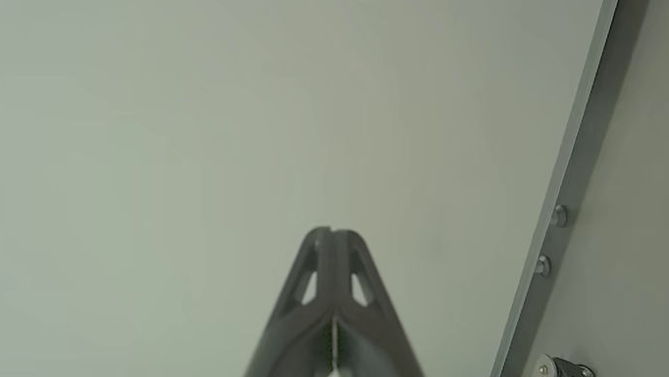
Q: How much more remote from the camera is the spot at pixel <248, 248> than the spot at pixel <233, 60>? Roughly is fine. Spell it out.
A: twelve centimetres
Q: How much more remote from the camera is the spot at pixel <10, 299> than the spot at pixel <271, 32>? Roughly is fine. Spell it out.
A: eleven centimetres
Q: How much more remote from the camera is the spot at pixel <560, 129> than the spot at pixel <146, 6>? Roughly is fine. Spell it out.
A: thirteen centimetres
Q: Can you tell how far the spot at pixel <205, 1> is from the camera? Roughly is fine. Spell it out.
A: fifty-eight centimetres
Q: How far is the spot at pixel <146, 6> from the spot at pixel <271, 32>? Roughly is fine. Spell it out.
A: fifteen centimetres
